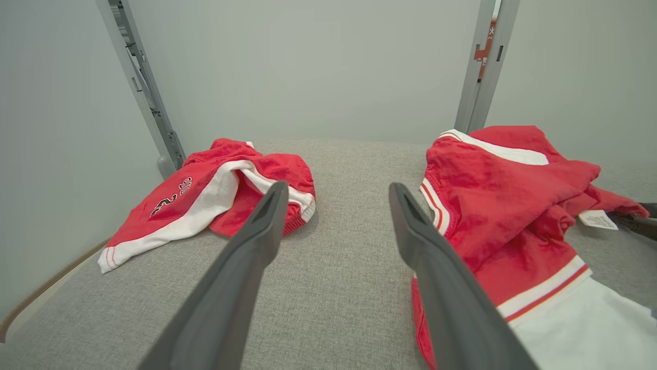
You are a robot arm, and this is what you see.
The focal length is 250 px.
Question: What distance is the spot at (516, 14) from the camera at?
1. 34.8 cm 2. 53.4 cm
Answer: 2

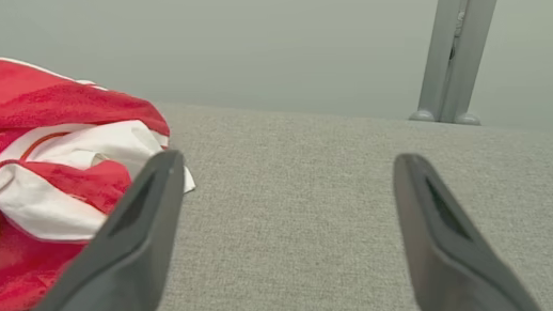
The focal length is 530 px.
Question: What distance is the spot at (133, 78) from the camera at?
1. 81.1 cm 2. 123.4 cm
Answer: 1

